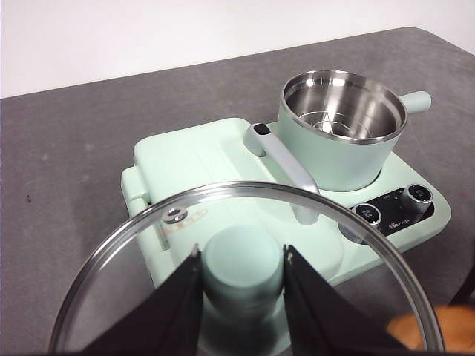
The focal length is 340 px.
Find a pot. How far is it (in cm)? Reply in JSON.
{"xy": [342, 124], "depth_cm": 49.7}
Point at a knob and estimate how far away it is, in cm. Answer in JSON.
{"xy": [416, 196], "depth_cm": 41.5}
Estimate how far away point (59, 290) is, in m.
0.375
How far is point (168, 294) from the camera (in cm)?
8.8
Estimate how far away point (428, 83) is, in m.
0.761
